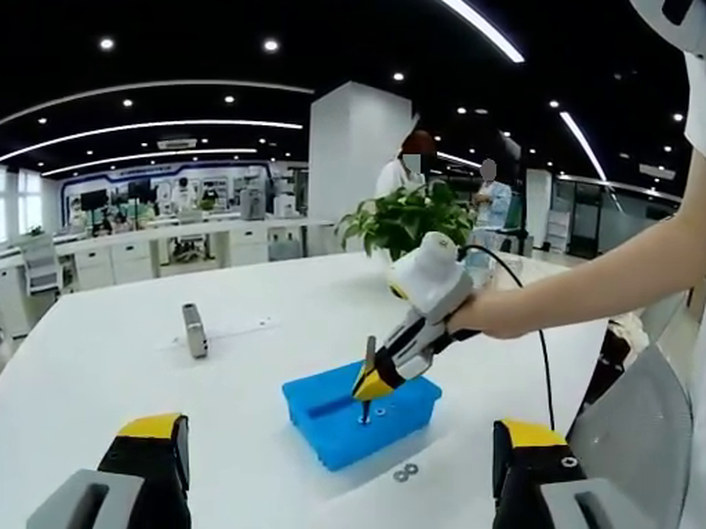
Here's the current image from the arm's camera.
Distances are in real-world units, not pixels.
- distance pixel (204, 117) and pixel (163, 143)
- 1347 millimetres
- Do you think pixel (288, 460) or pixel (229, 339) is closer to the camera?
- pixel (288, 460)
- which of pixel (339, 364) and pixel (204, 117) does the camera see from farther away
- pixel (204, 117)
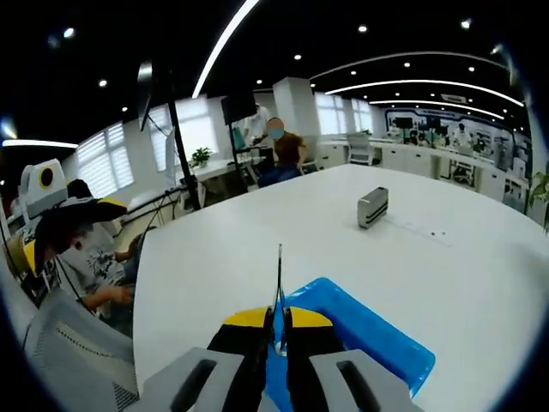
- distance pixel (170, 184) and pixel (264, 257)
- 605 millimetres
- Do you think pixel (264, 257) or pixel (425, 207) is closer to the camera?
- pixel (264, 257)
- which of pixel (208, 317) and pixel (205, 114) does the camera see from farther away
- pixel (205, 114)
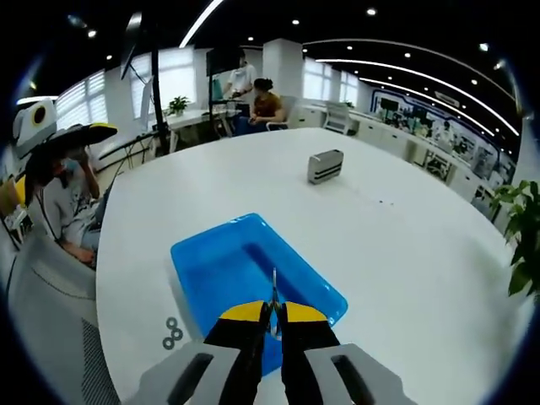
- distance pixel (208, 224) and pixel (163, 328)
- 186 millimetres
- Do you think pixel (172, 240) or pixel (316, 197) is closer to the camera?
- pixel (172, 240)
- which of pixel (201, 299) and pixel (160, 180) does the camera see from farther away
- pixel (160, 180)
